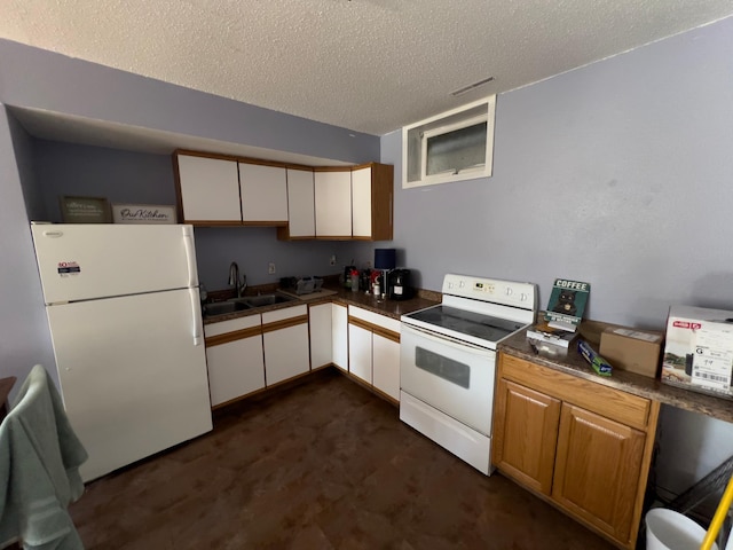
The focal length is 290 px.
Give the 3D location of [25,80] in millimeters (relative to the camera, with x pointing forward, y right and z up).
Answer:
(1432, -1684, 959)

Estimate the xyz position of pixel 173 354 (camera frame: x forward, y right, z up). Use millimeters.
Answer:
(1948, -1298, -535)

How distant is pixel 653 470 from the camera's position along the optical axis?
151cm

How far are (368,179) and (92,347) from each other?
232 centimetres

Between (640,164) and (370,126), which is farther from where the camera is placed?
(370,126)

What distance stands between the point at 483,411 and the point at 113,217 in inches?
108

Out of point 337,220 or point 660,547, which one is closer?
point 660,547

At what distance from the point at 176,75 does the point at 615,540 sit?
333 centimetres

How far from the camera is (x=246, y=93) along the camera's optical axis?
1938 mm

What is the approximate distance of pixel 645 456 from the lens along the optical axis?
1233 mm

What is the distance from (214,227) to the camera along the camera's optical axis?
2.62 m

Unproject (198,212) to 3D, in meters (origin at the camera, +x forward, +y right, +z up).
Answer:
(2.27, -1.31, 0.49)

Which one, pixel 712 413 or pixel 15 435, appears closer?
pixel 15 435

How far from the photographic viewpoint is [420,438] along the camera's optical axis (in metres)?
2.12

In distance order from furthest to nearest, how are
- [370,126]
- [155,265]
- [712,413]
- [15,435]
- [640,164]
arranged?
[370,126]
[155,265]
[640,164]
[712,413]
[15,435]

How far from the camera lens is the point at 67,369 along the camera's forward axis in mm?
1613

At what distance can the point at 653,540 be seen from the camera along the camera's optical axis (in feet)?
3.82

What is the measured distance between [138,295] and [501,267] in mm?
2443

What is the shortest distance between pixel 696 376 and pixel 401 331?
4.87 feet

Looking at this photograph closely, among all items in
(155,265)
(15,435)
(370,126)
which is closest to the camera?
(15,435)

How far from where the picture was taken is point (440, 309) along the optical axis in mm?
2357

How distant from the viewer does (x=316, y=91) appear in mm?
1919

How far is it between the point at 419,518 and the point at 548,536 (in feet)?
2.06
